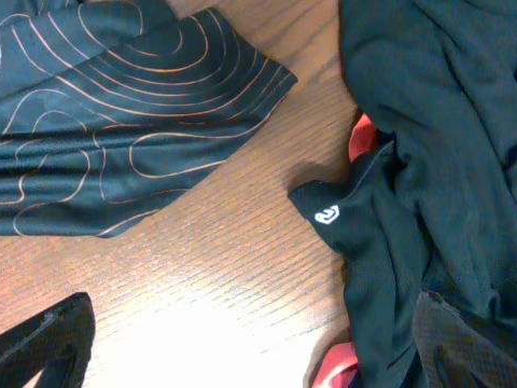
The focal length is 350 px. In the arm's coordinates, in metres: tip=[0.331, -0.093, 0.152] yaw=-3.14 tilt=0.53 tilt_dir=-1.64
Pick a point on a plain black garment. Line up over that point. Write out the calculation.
Plain black garment: pixel (465, 221)
Going straight down, the gripper lands at: (242, 263)
Error right in the image: about 0.141 m
Error up in the image: about 0.030 m
Image right, in the arm's axes = (cos(yaw), sin(yaw)) = (cos(-3.14), sin(-3.14)) = (-1.000, -0.002)
Image up, in the arm's axes = (-sin(yaw), cos(yaw)) = (0.002, -1.000)
Move = error right * image right + error up * image up = 0.141 * (-1.000, -0.002) + 0.030 * (0.002, -1.000) = (-0.141, -0.030) m
Target = tip + move = (0.331, -0.093) + (-0.141, -0.030) = (0.190, -0.123) m
Distance to move = sqrt((-0.141)^2 + (-0.030)^2) = 0.144 m
Already lined up (within 0.02 m)? 0.144 >= 0.02, so no
